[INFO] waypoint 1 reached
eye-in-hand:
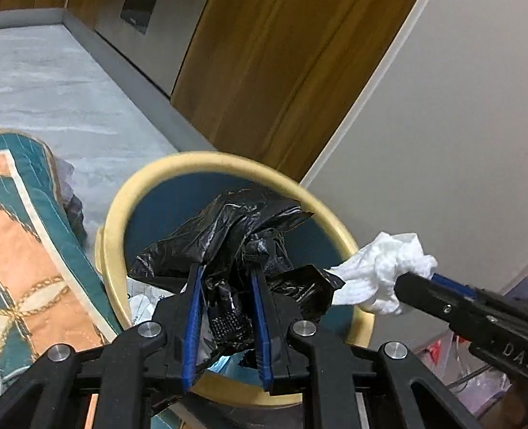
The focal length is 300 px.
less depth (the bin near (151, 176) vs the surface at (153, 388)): The surface at (153, 388)
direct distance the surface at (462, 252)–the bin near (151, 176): 357 mm
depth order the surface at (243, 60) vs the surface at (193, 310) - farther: The surface at (243, 60)
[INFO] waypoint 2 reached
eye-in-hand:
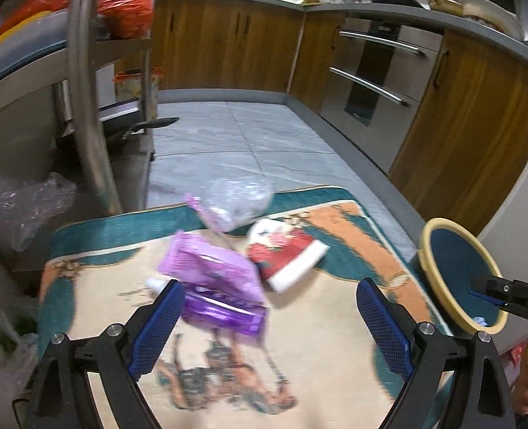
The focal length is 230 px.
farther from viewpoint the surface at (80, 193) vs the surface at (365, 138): The surface at (365, 138)
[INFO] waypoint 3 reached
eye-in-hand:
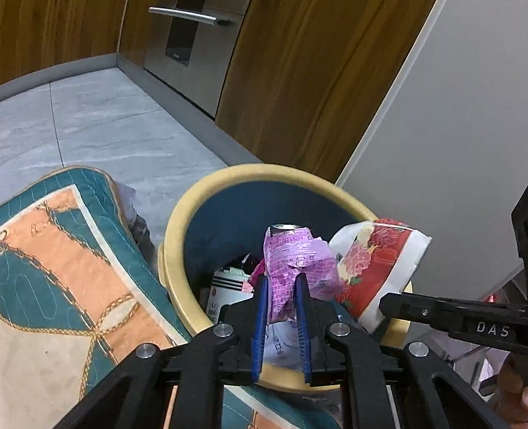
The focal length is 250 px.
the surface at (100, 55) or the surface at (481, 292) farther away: The surface at (100, 55)
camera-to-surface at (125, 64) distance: 1048 mm
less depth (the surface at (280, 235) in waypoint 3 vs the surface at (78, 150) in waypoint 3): The surface at (280, 235) in waypoint 3
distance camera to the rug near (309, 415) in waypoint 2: 147 mm
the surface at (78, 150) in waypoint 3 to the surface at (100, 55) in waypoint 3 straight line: 924 mm
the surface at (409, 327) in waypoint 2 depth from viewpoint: 65 mm
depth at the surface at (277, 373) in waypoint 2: 179 mm
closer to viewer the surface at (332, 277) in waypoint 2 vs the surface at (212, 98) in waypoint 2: The surface at (332, 277) in waypoint 2
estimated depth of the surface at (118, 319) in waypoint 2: 184 mm
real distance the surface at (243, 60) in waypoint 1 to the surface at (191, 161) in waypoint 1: 335 mm
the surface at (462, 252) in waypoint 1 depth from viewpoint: 299 mm
